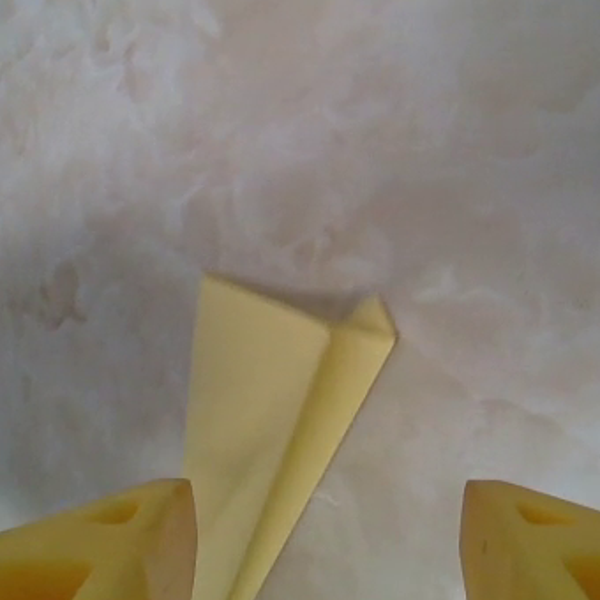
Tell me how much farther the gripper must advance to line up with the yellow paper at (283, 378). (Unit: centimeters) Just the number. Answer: 9.9
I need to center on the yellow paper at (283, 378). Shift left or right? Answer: left
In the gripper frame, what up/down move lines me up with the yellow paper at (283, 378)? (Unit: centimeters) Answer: down 5.0
